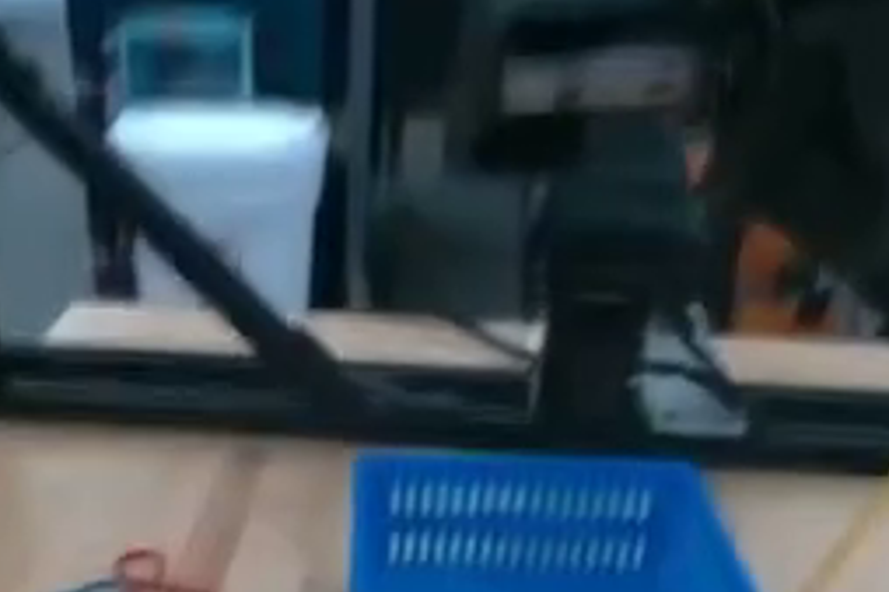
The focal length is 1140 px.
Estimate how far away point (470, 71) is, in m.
0.235
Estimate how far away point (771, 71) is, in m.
0.231
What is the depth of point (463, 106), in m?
0.245
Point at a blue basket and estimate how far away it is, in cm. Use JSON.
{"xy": [572, 548], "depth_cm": 52.3}
